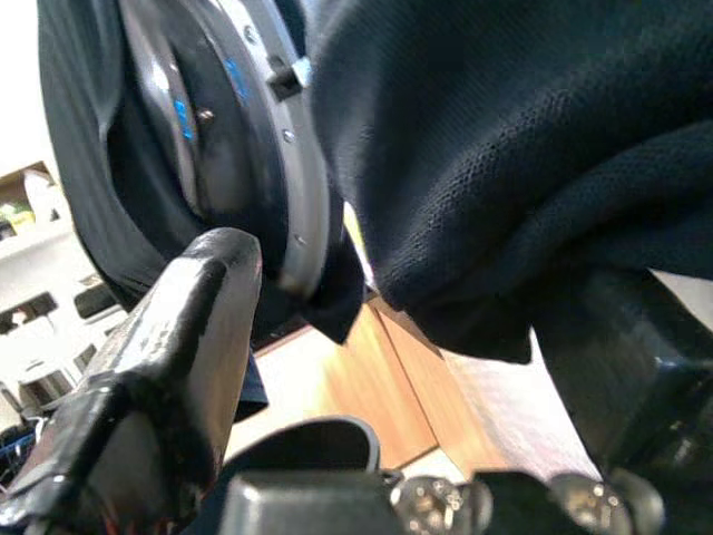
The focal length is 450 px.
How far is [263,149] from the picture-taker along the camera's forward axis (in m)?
0.384

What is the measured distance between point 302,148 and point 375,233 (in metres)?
0.296

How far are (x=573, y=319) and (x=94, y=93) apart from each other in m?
0.399

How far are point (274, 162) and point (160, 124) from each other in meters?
0.097

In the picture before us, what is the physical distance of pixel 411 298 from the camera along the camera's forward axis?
0.277 ft

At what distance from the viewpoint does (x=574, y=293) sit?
7.2cm

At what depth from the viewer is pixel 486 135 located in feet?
0.208

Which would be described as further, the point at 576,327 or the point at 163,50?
the point at 163,50

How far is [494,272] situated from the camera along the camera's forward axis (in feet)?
0.245

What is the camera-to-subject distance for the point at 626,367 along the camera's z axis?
63 millimetres

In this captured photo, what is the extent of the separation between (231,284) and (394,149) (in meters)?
0.036

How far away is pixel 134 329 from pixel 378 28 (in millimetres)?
56

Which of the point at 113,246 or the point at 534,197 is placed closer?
the point at 534,197

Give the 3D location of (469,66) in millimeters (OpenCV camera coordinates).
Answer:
(16, -28, 63)

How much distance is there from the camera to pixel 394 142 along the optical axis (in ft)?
0.241

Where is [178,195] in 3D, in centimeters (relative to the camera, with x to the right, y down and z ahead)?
(-15.2, -5.7, 38.4)

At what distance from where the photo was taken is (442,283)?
0.079m

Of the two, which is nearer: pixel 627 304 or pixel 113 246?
pixel 627 304

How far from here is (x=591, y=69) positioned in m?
0.055

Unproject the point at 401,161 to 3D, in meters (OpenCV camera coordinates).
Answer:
(0.007, -0.017, 0.074)

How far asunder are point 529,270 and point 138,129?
380 mm
